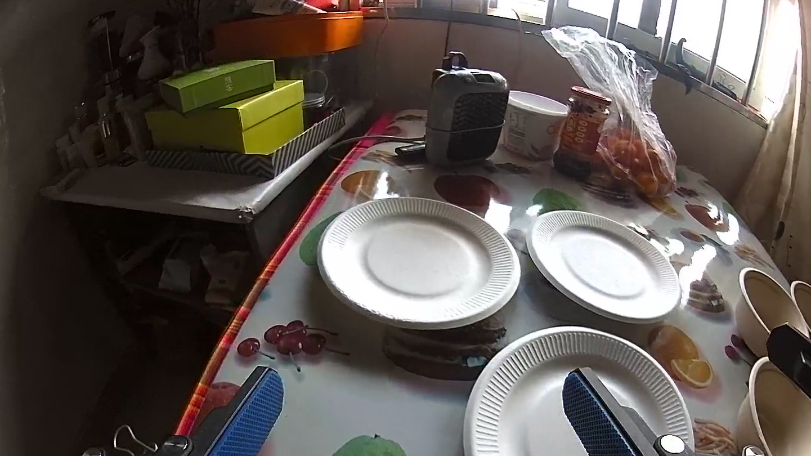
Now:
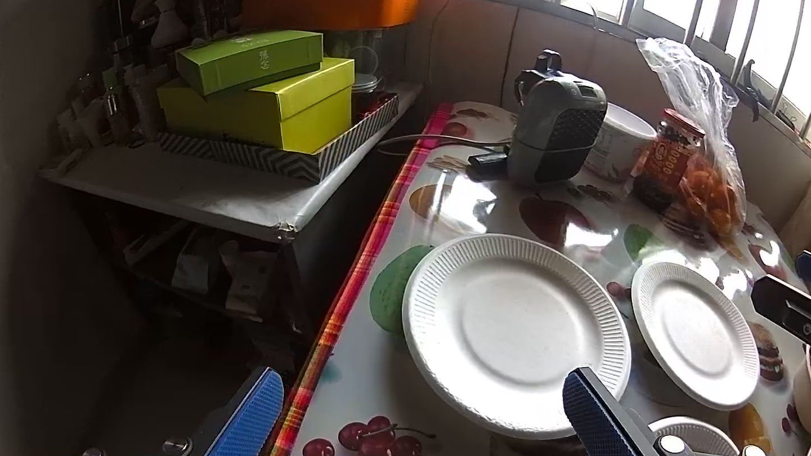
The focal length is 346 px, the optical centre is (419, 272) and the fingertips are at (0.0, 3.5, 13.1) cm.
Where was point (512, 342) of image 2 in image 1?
[408, 268]
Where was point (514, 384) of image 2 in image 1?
[407, 296]
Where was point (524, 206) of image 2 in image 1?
[439, 181]
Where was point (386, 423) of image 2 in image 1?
[300, 324]
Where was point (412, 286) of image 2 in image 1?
[326, 233]
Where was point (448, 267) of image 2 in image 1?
[359, 220]
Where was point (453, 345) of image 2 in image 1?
[358, 271]
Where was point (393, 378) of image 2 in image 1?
[310, 296]
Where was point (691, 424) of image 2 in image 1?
[591, 333]
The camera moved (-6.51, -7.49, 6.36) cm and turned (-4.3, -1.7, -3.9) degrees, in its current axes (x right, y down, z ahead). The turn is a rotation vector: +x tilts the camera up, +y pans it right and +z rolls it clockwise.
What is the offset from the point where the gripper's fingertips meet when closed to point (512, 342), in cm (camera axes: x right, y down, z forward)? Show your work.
Match in image 1: (408, 268)
Lens distortion: small
Corrected for the turn = (408, 268) rotated by (4.3, 1.7, 3.9) degrees = (419, 242)
Shift in y = 242 - 342 = -100 px
Pixels from centre = 242 - 272 = -30 px
Depth = (focal length × move down - pixels from centre × move ahead) / shift = (346 × (-7.49) - (-30) × 6.36) / (-100) = (-2591.54 - (-190.8)) / (-100) = -2400.74 / (-100) = 24.0 cm
Right of the camera ≈ 6.7 cm
Down from the camera ≈ 5.0 cm
Offset = (right, down, depth) - fingertips = (6.7, 5.0, 24.0) - (0.0, 3.5, 13.1) = (6.7, 1.5, 10.9) cm
Is that point where the fingertips would close? no
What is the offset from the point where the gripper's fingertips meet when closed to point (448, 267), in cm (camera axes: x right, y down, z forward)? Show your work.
Match in image 1: (359, 220)
Lens distortion: small
Corrected for the turn = (359, 220) rotated by (4.3, 1.7, 3.9) degrees = (373, 190)
Shift in y = 190 - 267 = -77 px
Pixels from centre = 190 - 272 = -82 px
Depth = (focal length × move down - pixels from centre × move ahead) / shift = (346 × (-7.49) - (-82) × 6.36) / (-77) = (-2591.54 - (-521.52)) / (-77) = -2070.02 / (-77) = 26.9 cm
Right of the camera = (x - centre x) × depth / focal length = (448 - 419) × 26.9 / 346 = 2.3 cm
Down from the camera = (y - centre y) × depth / focal length = (267 - 272) × 26.9 / 346 = -0.4 cm
Offset = (right, down, depth) - fingertips = (2.3, -0.4, 26.9) - (0.0, 3.5, 13.1) = (2.3, -3.9, 13.8) cm
Is that point where the fingertips would close? no
